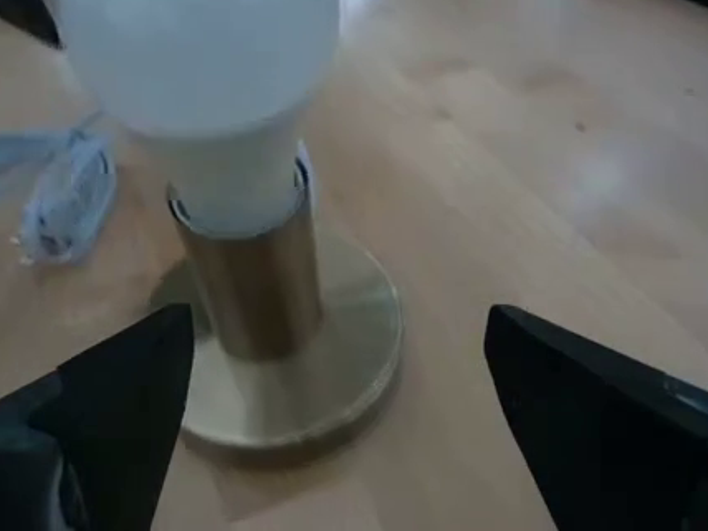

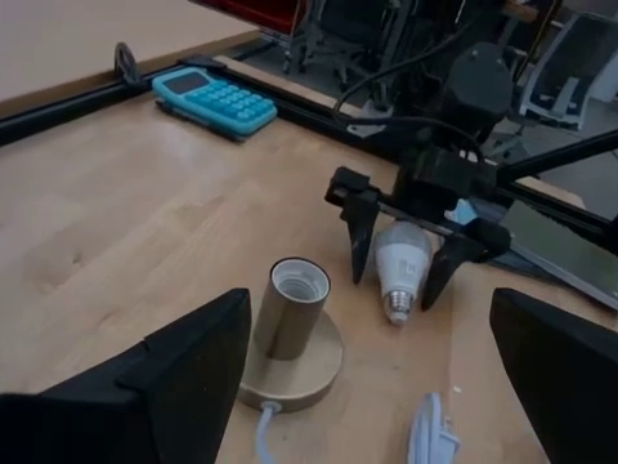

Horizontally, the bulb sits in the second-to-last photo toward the left.
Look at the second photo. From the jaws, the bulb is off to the right as seen in the photo.
